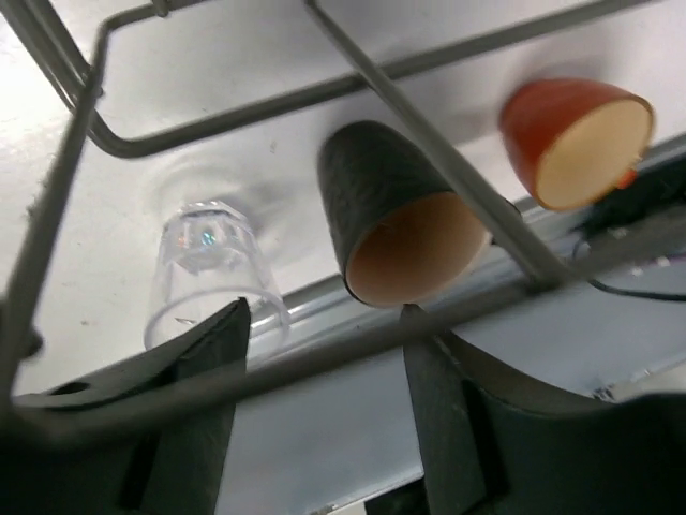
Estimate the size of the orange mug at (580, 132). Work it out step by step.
Real size ≈ 6.7 cm
Opposite edges: (565, 79), (599, 197)
Size in pixels = √((599 - 565)² + (197 - 79)²) = 123 px
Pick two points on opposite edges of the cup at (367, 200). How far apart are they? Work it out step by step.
Real size ≈ 9.3 cm
Opposite edges: (323, 148), (442, 289)
Size in pixels = √((442 - 323)² + (289 - 148)²) = 185 px
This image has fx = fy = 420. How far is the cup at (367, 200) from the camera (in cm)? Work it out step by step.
Depth = focal length × real size / size in pixels = 420 × 9.3 / 185 = 21.1 cm
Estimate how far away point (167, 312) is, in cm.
17.1
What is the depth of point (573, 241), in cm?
35.2
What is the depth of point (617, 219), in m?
0.33
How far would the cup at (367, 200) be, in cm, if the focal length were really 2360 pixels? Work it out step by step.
Depth = focal length × real size / size in pixels = 2360 × 9.3 / 185 = 118.6 cm
